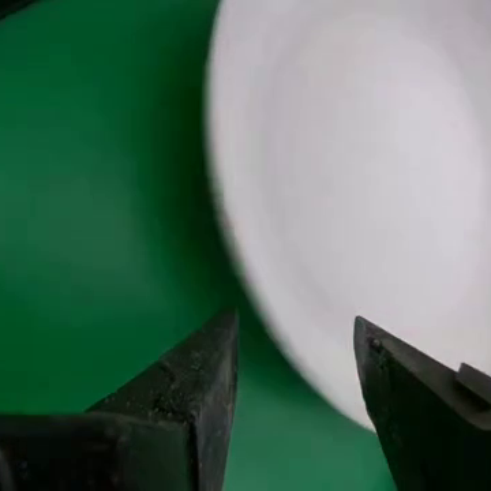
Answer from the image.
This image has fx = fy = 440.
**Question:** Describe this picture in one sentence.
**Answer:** A close-up shows part of a white plate on a green surface, with two dark gripper jaws reaching in from the bottom of the frame.

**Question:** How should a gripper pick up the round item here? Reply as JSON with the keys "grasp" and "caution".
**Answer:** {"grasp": "close the jaws on the rim, one above and one below the edge", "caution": "grip gently and keep it level while lifting"}

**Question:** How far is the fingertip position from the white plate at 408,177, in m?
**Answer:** 0.115

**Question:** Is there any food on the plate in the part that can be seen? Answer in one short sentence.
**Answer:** No, the visible part of the plate is empty.

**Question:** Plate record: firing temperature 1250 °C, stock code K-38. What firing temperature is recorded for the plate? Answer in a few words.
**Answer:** 1250 °C

